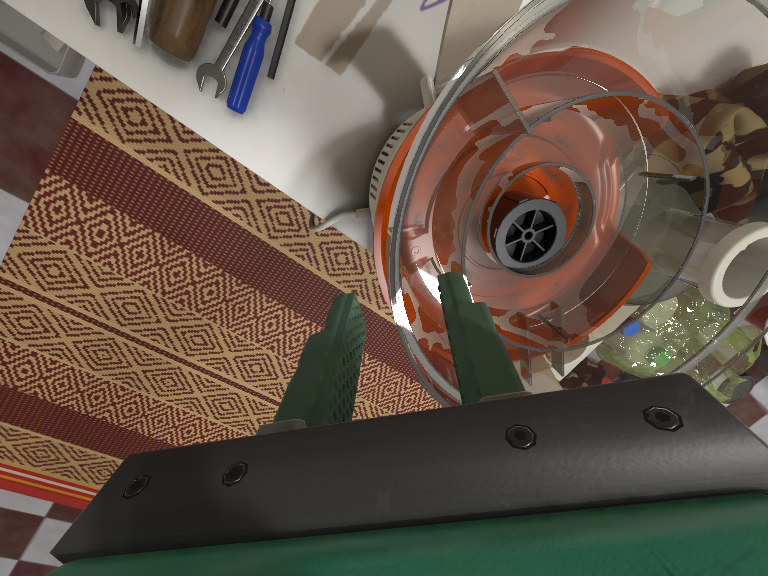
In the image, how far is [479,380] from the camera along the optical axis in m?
0.084

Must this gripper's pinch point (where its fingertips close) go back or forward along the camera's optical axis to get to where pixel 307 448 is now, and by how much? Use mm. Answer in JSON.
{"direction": "back", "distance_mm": 89}

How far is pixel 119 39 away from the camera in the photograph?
254mm

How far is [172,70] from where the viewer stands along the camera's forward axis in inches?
10.51

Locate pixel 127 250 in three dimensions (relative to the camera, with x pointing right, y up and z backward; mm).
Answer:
(-520, 76, -692)

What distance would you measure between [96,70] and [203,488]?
2.564ft

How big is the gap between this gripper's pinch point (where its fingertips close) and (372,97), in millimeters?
225

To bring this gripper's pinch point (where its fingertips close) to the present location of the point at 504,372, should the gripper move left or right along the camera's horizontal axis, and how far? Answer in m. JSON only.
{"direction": "right", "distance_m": 0.023}

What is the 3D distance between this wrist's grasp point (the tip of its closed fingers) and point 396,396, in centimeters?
87.2

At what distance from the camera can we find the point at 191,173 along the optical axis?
652mm

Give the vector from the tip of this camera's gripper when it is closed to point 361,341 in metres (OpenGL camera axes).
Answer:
(-0.017, -0.016, 0.009)

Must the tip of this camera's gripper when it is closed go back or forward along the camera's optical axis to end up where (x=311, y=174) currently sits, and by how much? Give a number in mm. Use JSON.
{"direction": "forward", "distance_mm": 163}

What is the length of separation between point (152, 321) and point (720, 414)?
91.3cm

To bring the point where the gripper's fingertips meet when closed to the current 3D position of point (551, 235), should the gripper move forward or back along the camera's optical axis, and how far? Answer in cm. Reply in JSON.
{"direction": "forward", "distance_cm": 6.4}

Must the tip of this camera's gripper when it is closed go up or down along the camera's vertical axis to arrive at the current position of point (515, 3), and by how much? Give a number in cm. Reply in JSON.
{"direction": "up", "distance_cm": 16.3}

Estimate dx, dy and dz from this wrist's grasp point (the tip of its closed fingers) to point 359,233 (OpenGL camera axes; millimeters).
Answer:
(-32, 62, -193)

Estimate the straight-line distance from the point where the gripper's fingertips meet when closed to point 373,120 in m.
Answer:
0.218

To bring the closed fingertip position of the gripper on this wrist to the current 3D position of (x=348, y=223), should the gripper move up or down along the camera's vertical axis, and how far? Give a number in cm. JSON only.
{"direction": "up", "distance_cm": 7.1}

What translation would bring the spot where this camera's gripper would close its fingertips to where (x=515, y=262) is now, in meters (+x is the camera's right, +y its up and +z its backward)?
(0.076, 0.023, -0.063)

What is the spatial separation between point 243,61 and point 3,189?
0.682m
